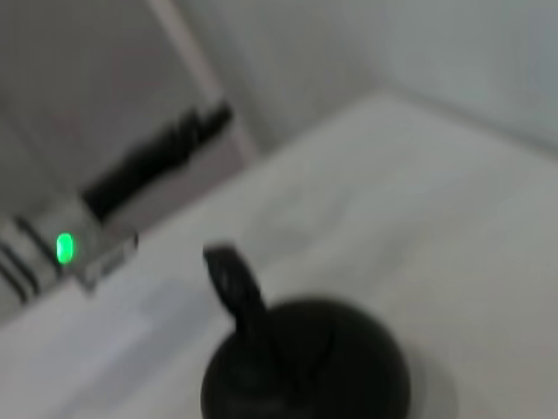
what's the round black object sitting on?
It's sitting on the white tabletop.
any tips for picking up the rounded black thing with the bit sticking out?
Keep it upright and move slowly, and don't knock or pull hard on the part that sticks out.
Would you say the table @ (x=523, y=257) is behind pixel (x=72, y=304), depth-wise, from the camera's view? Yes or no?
No
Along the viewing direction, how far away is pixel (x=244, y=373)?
447 millimetres, roughly.
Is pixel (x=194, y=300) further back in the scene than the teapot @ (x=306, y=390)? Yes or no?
Yes
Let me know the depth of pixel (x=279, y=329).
The camera is 468 millimetres from pixel (x=279, y=329).
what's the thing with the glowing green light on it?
It looks like part of a robot arm with a dark tool or gripper on the end.
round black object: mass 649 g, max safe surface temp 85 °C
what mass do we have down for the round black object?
649 g
